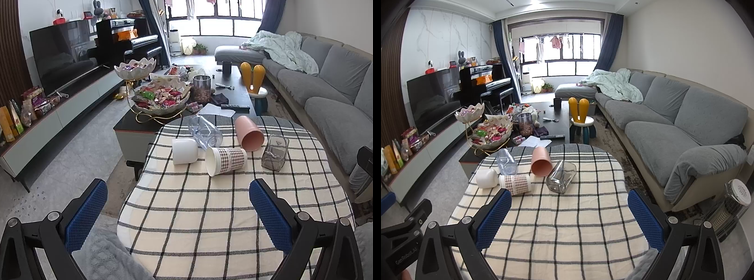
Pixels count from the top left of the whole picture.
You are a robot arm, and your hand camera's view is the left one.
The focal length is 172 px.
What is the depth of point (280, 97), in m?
1.803
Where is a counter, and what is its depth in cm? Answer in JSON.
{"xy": [236, 221], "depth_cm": 30.2}
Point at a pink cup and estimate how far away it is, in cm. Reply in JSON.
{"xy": [249, 133], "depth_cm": 46.6}
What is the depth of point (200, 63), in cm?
348.7
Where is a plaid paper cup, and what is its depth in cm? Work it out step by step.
Position in the image: (226, 161)
Edges: (225, 173), (226, 148)
Size in the image = √((226 − 225)² + (173 − 148)²) = 25 px
True size ≈ 5.9 cm
Depth = focal length × true size ÷ size in the image = 172 × 5.9 ÷ 25 = 40.6 cm
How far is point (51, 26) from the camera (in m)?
1.131
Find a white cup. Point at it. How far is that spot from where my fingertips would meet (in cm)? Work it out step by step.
Where the fingertips would meet: at (177, 176), depth ≈ 13.1 cm
White cup: at (184, 151), depth ≈ 42.7 cm
Forward = object depth − fingertip depth = 42.7 − 13.1 = 29.6 cm
Right of the fingertips ≈ 1.7 cm
Down from the fingertips ≈ 1.5 cm
Distance = √(forward² + right² + down²) = √(29.6² + 1.7² + 1.5²) = 29.7 cm
